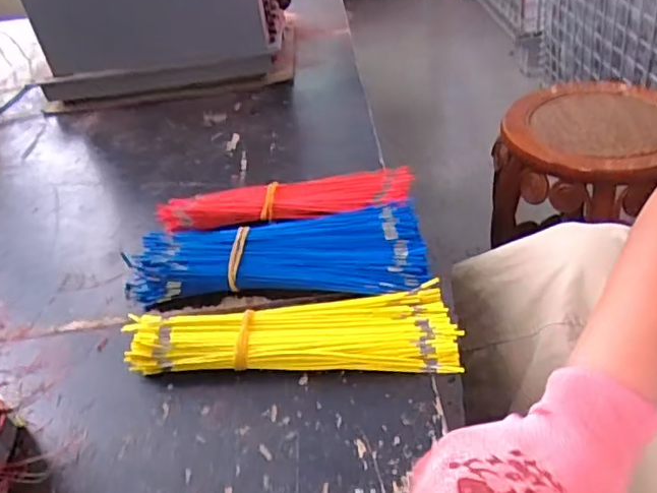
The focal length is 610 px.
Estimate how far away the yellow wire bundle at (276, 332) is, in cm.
46.2
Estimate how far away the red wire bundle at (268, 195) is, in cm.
60.0
